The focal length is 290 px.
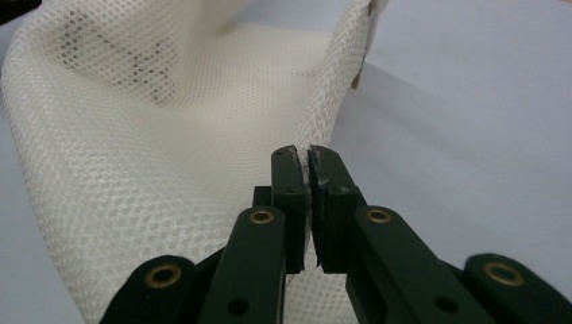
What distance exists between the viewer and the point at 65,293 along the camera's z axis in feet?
0.663

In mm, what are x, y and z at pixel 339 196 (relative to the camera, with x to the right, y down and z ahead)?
(14, 9, 78)

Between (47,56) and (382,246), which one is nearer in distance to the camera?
(382,246)

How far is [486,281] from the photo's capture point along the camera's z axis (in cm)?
5.4

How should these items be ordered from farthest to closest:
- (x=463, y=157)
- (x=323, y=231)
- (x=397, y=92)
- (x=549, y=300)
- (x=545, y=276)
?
(x=397, y=92), (x=463, y=157), (x=545, y=276), (x=323, y=231), (x=549, y=300)

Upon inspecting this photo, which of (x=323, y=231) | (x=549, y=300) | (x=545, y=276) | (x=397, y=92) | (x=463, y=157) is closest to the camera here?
(x=549, y=300)

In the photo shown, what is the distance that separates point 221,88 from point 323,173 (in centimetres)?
19.5

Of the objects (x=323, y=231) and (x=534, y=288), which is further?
(x=323, y=231)

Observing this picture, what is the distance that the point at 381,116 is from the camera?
234 mm

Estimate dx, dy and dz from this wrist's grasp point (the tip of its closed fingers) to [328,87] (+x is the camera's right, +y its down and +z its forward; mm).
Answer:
(11, -41, 24)

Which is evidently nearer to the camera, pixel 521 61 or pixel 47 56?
pixel 47 56

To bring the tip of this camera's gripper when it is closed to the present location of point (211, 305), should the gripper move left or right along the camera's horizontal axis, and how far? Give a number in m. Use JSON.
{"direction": "left", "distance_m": 0.021}

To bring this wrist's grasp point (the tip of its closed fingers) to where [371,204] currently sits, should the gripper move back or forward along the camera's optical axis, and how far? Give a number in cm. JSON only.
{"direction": "forward", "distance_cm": 8.4}

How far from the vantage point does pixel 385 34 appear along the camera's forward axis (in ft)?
0.947

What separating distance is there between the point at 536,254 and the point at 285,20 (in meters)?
0.307

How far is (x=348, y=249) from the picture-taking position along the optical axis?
0.079 m

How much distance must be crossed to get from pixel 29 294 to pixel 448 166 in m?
0.308

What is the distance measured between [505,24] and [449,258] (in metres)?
0.230

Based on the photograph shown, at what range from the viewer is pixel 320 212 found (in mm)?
84

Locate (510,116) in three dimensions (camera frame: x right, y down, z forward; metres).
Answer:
(0.165, -0.033, 0.213)

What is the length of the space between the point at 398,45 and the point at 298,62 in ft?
0.317

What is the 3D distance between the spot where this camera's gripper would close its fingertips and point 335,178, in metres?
0.027

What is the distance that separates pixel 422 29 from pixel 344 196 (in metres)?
0.274

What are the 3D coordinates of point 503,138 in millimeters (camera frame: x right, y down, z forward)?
(154, -16, 205)

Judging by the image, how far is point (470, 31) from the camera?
0.269 metres

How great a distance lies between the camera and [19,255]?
0.744 ft

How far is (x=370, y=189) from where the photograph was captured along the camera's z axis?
0.202m
